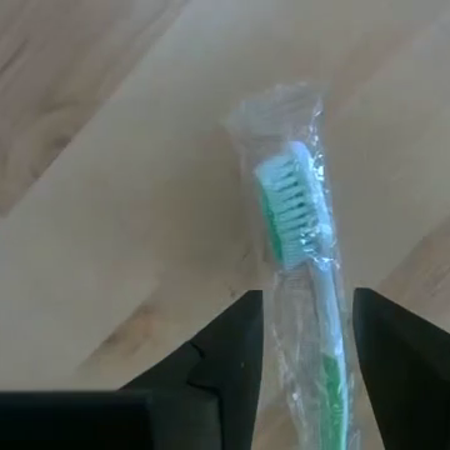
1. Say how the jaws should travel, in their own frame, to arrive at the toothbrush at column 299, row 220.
Shift 0.004 metres to the left, 0.022 metres up and 0.002 metres forward.
